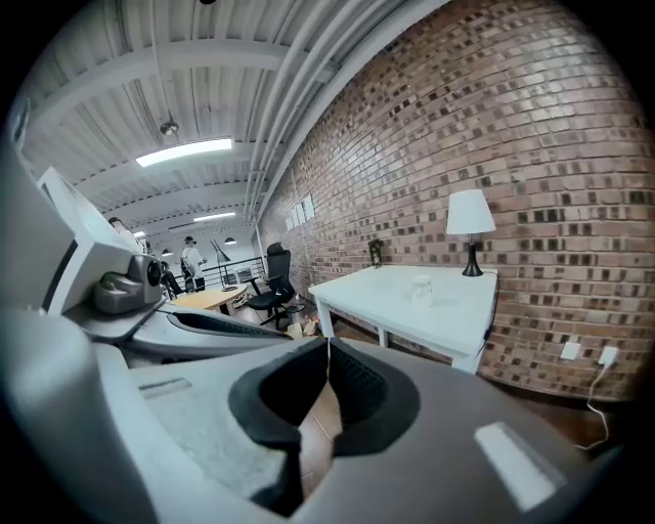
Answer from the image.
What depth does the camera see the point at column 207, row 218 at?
383 cm
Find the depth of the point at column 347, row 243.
146 cm
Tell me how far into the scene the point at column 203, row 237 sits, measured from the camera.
435 cm
